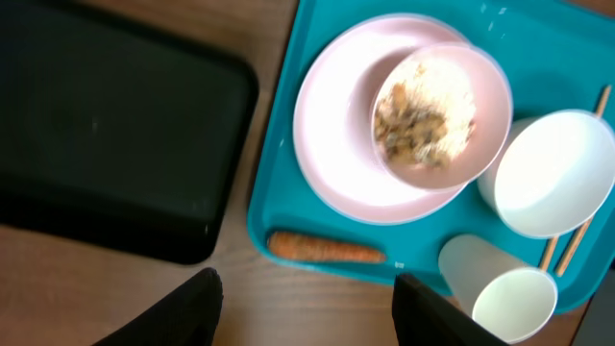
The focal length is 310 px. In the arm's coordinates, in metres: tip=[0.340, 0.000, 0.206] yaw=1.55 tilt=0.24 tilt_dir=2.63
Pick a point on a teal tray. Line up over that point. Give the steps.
Teal tray: pixel (548, 39)
Going straight down, the gripper lands at: (283, 155)
Error right in the picture ≈ 0.253 m
Error up in the picture ≈ 0.112 m
Picture right, in the arm's axes = (cos(yaw), sin(yaw)) = (cos(1.55), sin(1.55)) = (0.021, 1.000)
Picture up, in the arm's axes = (-sin(yaw), cos(yaw)) = (-1.000, 0.021)
Move = error right × picture right + error up × picture up = 0.253 × (0.021, 1.000) + 0.112 × (-1.000, 0.021) = (-0.107, 0.255) m
Goal = tip + move = (0.340, 0.000) + (-0.107, 0.255) = (0.233, 0.255) m
Distance to move = √((-0.107)² + 0.255²) = 0.277 m
Lined up before moving (within 0.02 m)? 0.277 ≥ 0.02, so no
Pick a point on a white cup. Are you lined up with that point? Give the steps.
White cup: pixel (504, 292)
Going straight down, the gripper lands at: (283, 155)
Error right in the picture ≈ 0.194 m
Error up in the picture ≈ -0.112 m
Picture right, in the arm's axes = (cos(yaw), sin(yaw)) = (cos(1.55), sin(1.55)) = (0.021, 1.000)
Picture up, in the arm's axes = (-sin(yaw), cos(yaw)) = (-1.000, 0.021)
Move = error right × picture right + error up × picture up = 0.194 × (0.021, 1.000) + (-0.112) × (-1.000, 0.021) = (0.116, 0.192) m
Goal = tip + move = (0.340, 0.000) + (0.116, 0.192) = (0.456, 0.192) m
Distance to move = √(0.116² + 0.192²) = 0.224 m
Lined up (within 0.02 m)? 0.224 ≥ 0.02, so no
